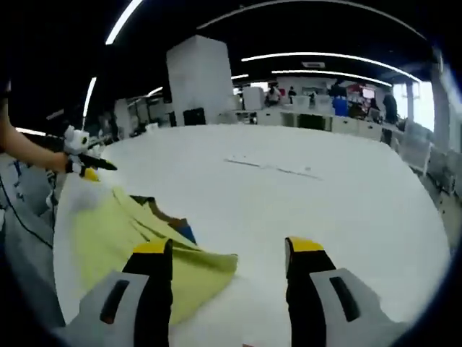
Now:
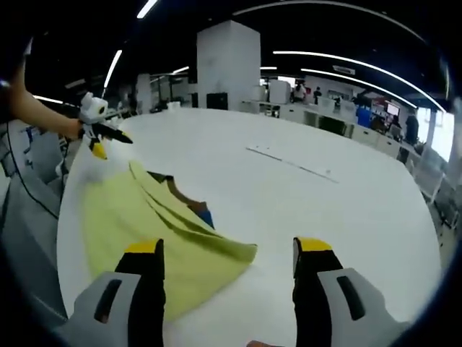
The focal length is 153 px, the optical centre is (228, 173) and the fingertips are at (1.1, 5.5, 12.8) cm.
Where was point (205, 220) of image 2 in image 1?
[185, 236]
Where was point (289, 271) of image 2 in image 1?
[280, 273]
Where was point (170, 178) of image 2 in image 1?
[151, 199]
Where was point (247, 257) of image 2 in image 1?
[230, 267]
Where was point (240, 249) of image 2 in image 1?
[221, 260]
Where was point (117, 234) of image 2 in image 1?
[106, 256]
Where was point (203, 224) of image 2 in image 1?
[183, 240]
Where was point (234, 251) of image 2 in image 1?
[215, 263]
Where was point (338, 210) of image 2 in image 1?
[324, 207]
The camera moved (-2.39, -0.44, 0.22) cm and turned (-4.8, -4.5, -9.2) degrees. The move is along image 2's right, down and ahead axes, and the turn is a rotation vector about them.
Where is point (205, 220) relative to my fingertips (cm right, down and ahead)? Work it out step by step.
Match in image 1: (185, 236)
Lens distortion: too large to triangulate
Depth by eye ≈ 21.5 cm
Right of the camera ≈ -3.3 cm
Down from the camera ≈ 6.9 cm
Offset = (right, down, depth) - fingertips = (-3.3, 6.9, 21.5) - (1.1, 5.5, 12.8) = (-4.4, 1.4, 8.7) cm
Is that point where the fingertips would close? no
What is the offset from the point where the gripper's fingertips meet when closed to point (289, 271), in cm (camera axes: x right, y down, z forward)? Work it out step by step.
Match in image 1: (280, 273)
Lens distortion: too large to triangulate
Depth by eye ≈ 14.7 cm
Right of the camera ≈ 7.4 cm
Down from the camera ≈ 11.8 cm
Offset = (right, down, depth) - fingertips = (7.4, 11.8, 14.7) - (1.1, 5.5, 12.8) = (6.3, 6.3, 1.9) cm
Is that point where the fingertips would close? no
